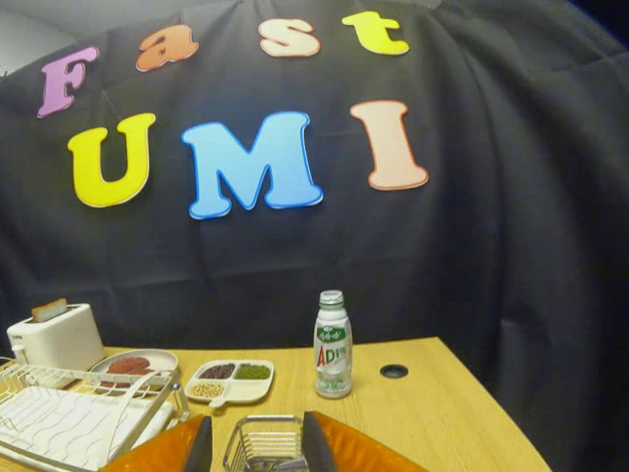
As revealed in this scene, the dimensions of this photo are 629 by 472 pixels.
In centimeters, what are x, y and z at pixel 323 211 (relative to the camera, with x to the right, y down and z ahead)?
(2.4, -7.3, 82.9)

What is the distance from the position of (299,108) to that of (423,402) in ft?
2.729

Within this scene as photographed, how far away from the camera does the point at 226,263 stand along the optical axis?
2.664 ft

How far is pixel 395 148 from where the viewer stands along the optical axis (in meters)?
0.838

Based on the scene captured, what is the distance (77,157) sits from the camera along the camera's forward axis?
78.1 cm

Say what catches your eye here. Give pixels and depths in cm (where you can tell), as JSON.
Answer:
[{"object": "white toaster", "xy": [57, 336], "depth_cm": 46.9}, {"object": "plate", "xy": [132, 368], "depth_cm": 55.6}, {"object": "divided tray", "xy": [232, 381], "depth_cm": 51.8}, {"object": "capped bottle", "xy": [332, 345], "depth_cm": 47.0}, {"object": "wooden table", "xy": [468, 437], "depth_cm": 32.1}, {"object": "small wire basket", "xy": [265, 465]}]

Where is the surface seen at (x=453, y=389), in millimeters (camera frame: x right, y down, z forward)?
(254, 283, 468)

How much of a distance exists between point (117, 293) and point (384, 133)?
0.892 m

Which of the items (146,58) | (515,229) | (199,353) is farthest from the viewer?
(146,58)

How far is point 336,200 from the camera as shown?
83.1 cm

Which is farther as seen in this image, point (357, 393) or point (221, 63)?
point (221, 63)

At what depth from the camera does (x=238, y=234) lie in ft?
2.684

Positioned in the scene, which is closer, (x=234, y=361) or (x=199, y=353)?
(x=234, y=361)

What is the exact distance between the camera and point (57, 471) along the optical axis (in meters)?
0.188

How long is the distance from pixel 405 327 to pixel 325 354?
1.370 ft

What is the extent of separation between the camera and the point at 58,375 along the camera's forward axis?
435mm

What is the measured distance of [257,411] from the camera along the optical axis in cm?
43.7

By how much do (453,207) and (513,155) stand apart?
25.5 cm
